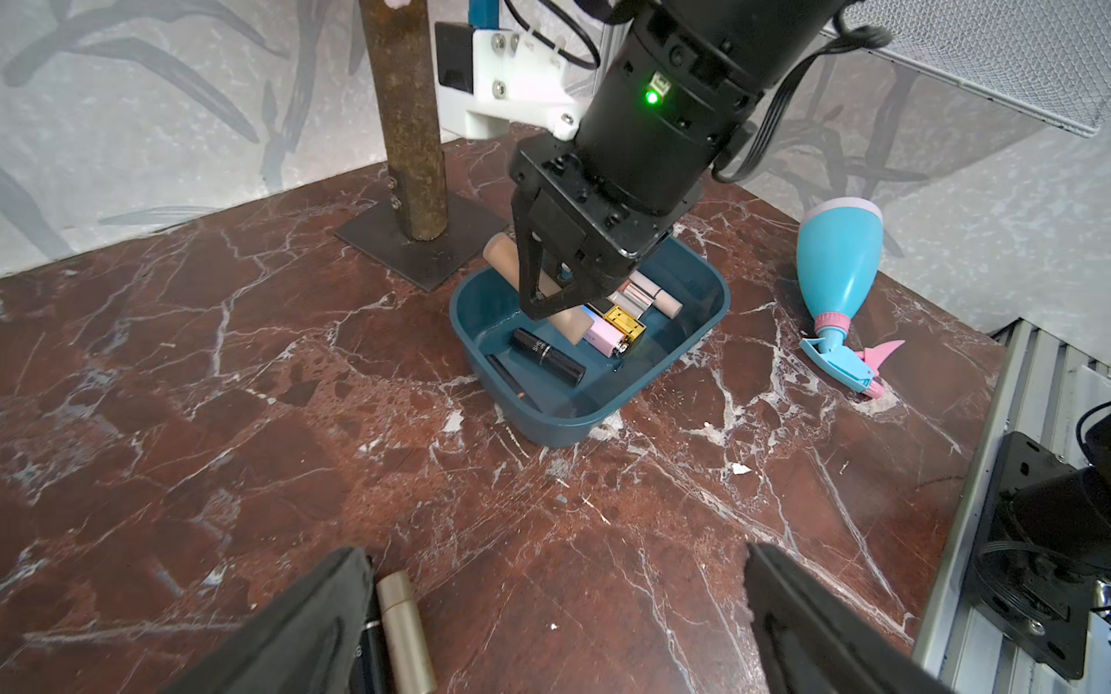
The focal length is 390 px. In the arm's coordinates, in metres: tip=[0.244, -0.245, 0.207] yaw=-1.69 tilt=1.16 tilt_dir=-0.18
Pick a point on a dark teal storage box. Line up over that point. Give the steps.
Dark teal storage box: at (488, 314)
Going straight down, the gripper lands at: (514, 640)
Error right in the picture: about -0.040 m
Error up in the picture: about 0.238 m
Picture right, in the arm's axes = (cos(yaw), sin(yaw)) = (cos(-1.69), sin(-1.69)) = (-0.119, -0.993)
Picture up, in the arm's axes = (-sin(yaw), cos(yaw)) = (0.993, -0.119)
Move = error right * picture right + error up * picture up = -0.040 * (-0.119, -0.993) + 0.238 * (0.993, -0.119) = (0.241, 0.011) m
New position = tip + move = (0.244, -0.245) + (0.241, 0.011) = (0.485, -0.234) m
Length of the move = sqrt(0.241^2 + 0.011^2) = 0.241 m
Already lined up (within 0.02 m)? 0.241 >= 0.02, so no
